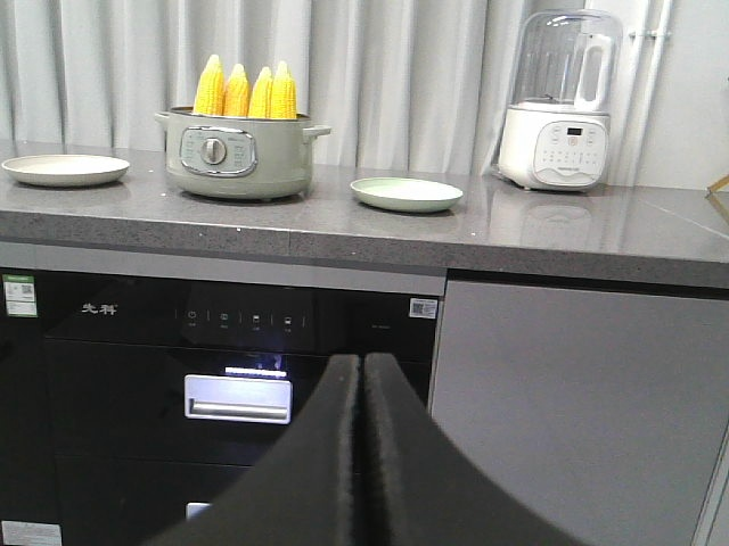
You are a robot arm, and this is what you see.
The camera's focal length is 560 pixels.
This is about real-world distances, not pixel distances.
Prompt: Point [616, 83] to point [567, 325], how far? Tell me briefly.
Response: The distance of point [616, 83] from point [567, 325] is about 75.8 centimetres.

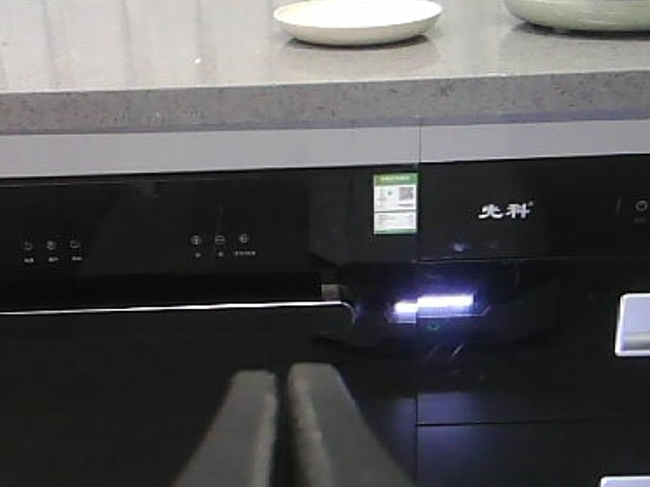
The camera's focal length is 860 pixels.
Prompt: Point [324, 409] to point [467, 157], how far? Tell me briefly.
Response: The distance of point [324, 409] from point [467, 157] is about 77.5 centimetres.

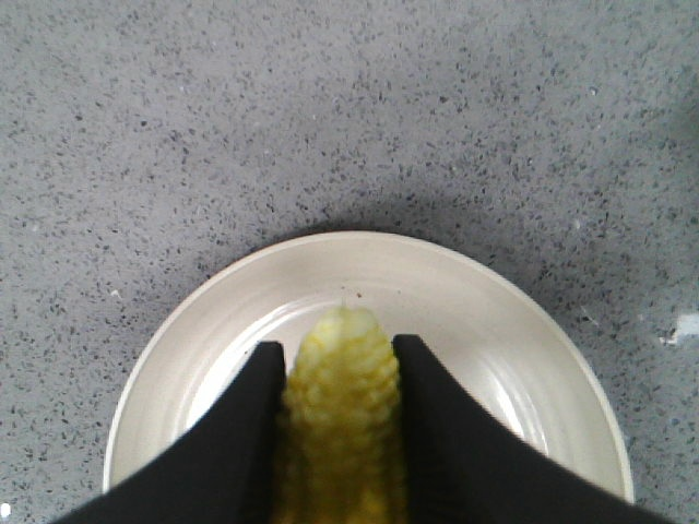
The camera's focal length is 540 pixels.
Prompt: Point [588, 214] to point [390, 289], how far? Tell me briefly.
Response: The distance of point [588, 214] from point [390, 289] is about 9.4 centimetres.

